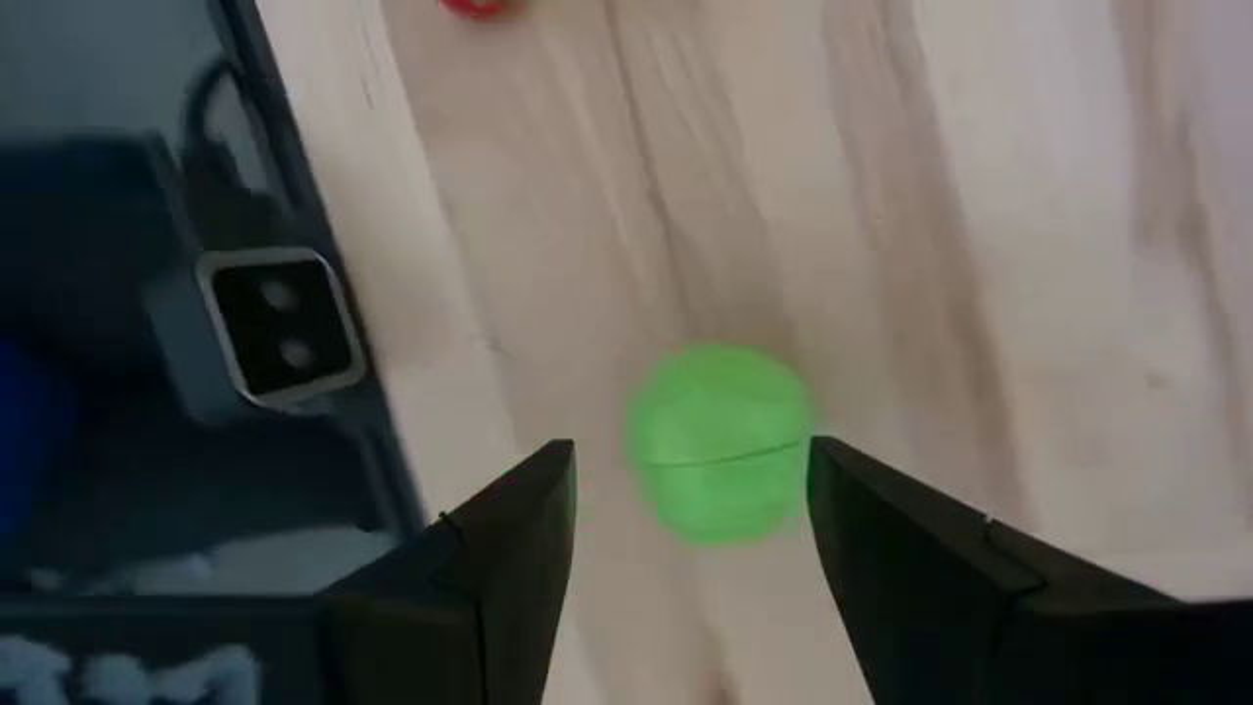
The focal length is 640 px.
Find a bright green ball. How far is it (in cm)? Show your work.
Location: (719, 420)
Opposite edges: (712, 543), (725, 346)
Size in pixels = sqrt((725 - 712)**2 + (543 - 346)**2) = 197 px
Real size ~ 4.7 cm
Distance from the camera = focal length * real size / size in pixels = 640 * 4.7 / 197 = 15.3 cm
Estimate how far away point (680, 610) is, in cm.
19.9
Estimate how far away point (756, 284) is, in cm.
17.3
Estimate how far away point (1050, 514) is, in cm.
16.1
